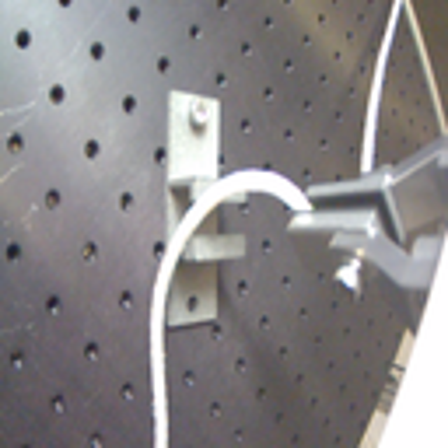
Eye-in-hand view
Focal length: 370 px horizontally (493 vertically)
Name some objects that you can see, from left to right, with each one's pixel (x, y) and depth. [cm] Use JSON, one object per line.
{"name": "metal bracket", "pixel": [194, 120], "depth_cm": 17.7}
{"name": "black perforated metal board", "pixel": [288, 358], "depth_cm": 23.2}

